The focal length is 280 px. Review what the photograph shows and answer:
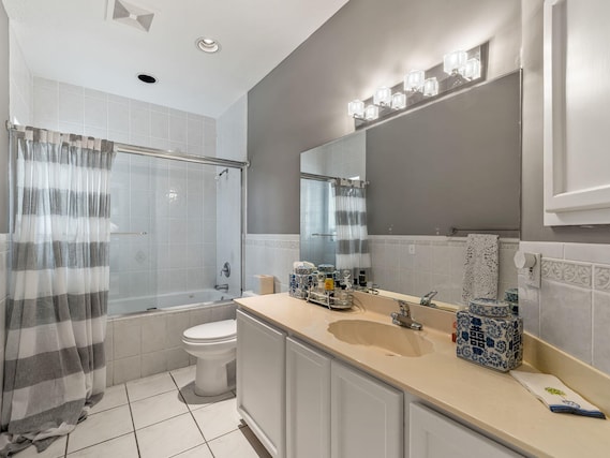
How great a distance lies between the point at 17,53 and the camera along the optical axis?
196cm

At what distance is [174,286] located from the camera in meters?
3.18

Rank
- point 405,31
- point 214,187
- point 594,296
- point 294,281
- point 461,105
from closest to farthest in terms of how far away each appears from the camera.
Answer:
point 594,296 < point 461,105 < point 405,31 < point 294,281 < point 214,187

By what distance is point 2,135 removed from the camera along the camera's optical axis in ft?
5.30

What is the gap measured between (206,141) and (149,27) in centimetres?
161

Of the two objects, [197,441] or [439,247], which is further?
[197,441]

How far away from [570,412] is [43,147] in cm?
292

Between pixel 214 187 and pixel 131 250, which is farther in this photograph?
pixel 214 187

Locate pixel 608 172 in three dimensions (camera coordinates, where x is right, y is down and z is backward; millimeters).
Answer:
(705, -133, -684)

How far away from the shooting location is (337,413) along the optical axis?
1.02 meters

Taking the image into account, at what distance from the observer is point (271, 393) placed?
4.53 ft

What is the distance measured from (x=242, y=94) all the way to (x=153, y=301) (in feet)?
7.79

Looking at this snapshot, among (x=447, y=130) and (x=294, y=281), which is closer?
(x=447, y=130)

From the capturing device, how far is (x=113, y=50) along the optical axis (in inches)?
83.3

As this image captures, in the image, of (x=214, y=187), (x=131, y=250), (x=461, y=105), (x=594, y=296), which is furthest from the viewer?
(x=214, y=187)

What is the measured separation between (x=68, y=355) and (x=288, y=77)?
2.64 metres

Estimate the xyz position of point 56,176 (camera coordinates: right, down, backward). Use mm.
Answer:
(-1801, -379, -1893)

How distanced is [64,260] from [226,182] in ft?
5.76

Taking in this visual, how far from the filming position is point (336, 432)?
1.02 metres

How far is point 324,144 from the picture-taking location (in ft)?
6.32

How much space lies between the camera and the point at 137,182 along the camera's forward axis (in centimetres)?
290

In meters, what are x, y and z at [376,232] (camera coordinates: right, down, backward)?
(0.40, 0.02, -1.58)

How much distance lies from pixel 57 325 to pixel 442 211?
2499 millimetres
